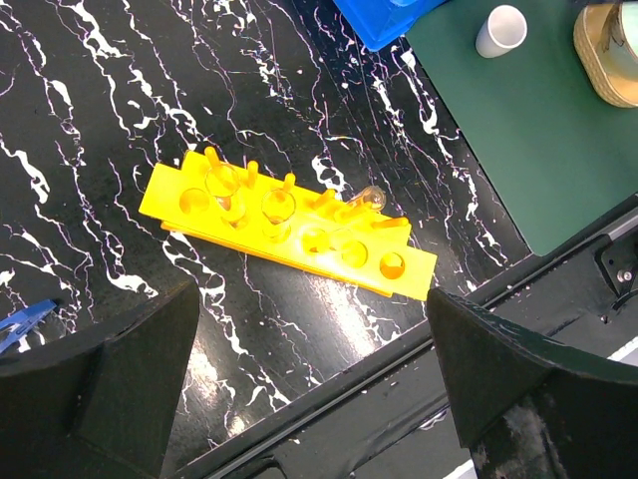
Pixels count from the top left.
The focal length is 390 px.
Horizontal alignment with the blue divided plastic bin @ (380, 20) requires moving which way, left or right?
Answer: Right.
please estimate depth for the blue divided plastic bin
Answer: 365 millimeters.
